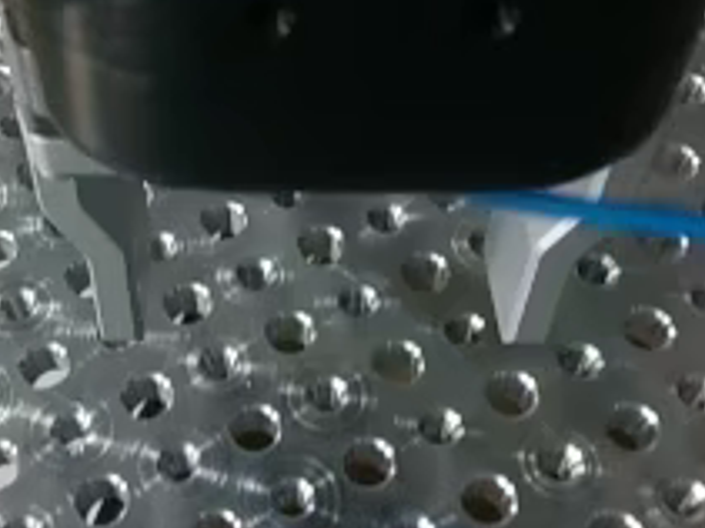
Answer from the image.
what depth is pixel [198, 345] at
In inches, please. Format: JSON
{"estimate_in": 7}
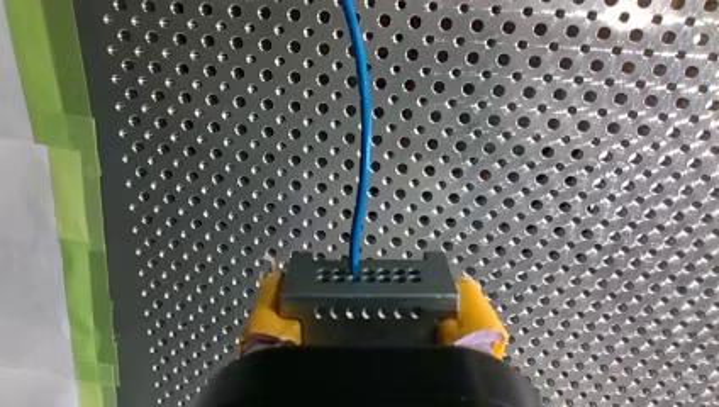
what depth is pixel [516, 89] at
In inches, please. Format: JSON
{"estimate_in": 14}
